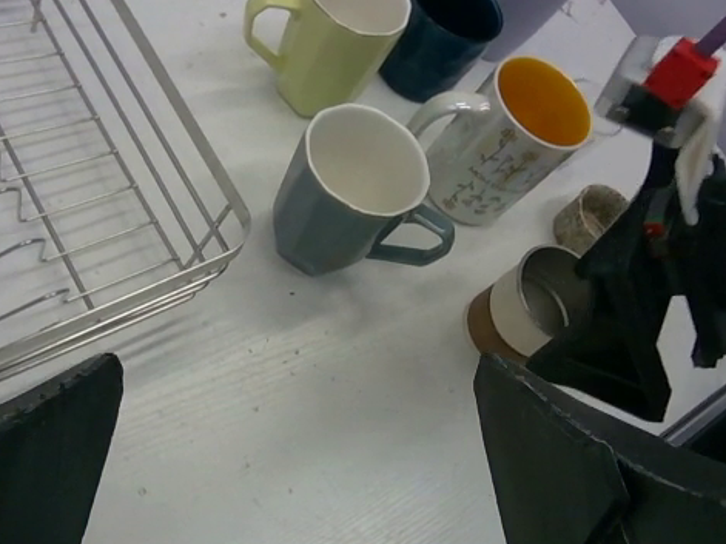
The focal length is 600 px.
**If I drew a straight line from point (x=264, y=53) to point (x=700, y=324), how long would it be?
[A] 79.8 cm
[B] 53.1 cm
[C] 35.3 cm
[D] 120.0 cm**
[C] 35.3 cm

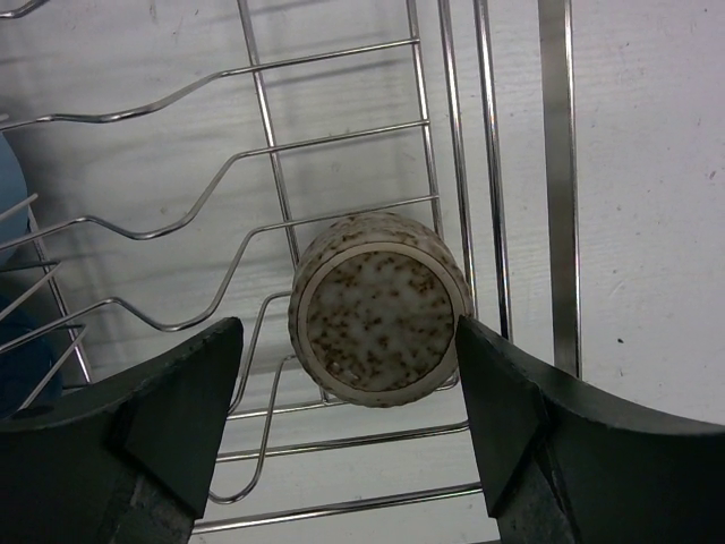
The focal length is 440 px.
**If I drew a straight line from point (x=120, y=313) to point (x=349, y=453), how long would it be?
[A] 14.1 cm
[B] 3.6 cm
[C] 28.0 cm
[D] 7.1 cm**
[A] 14.1 cm

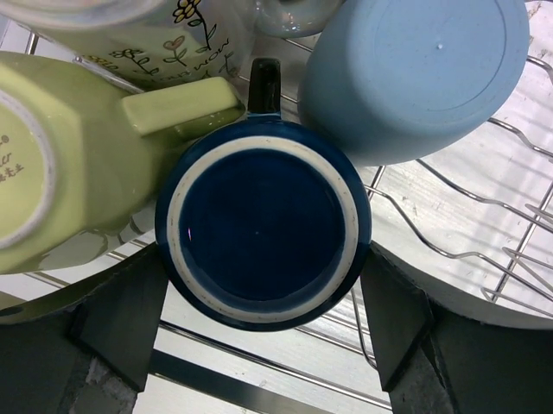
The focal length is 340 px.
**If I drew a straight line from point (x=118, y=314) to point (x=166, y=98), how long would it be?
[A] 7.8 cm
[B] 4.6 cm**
[A] 7.8 cm

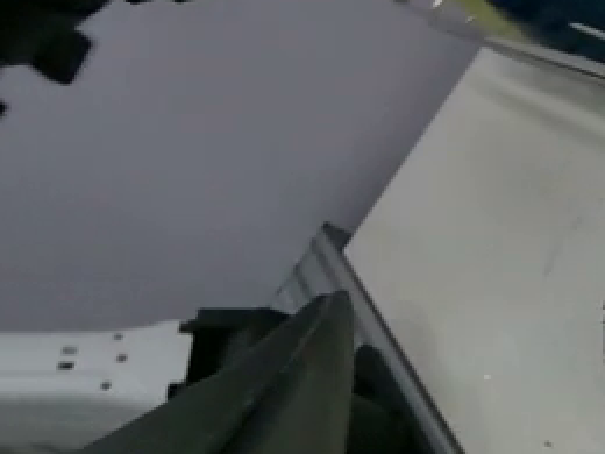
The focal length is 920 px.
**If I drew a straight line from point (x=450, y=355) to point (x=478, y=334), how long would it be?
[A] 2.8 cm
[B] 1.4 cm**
[A] 2.8 cm

